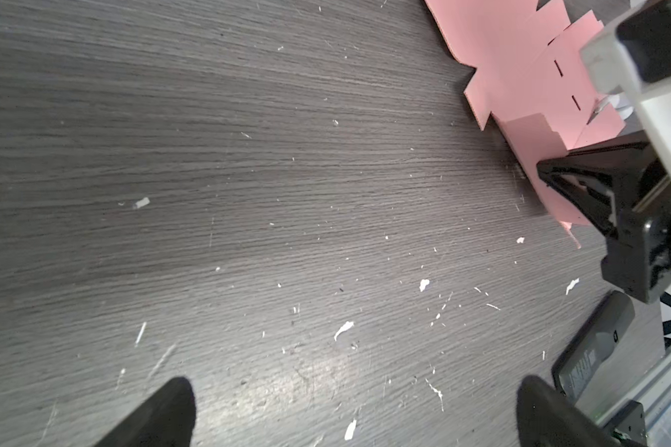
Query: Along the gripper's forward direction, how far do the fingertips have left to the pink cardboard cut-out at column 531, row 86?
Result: ~12.3 inches
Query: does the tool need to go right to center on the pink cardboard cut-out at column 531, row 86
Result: Yep
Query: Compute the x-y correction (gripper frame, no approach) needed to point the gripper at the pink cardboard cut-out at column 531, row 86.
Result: 7.8 inches right / 1.3 inches up
